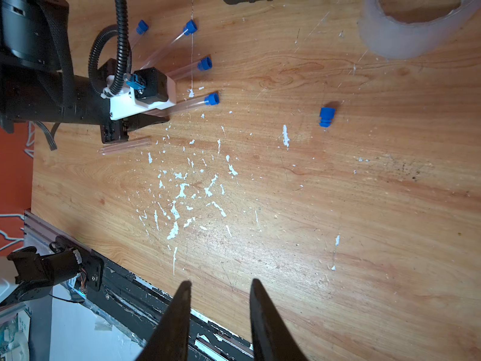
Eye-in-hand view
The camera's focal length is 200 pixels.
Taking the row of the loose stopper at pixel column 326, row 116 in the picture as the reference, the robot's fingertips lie below it.
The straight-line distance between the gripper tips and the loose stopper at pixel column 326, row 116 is 22.7 cm.
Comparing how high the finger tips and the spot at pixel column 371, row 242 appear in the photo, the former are lower.
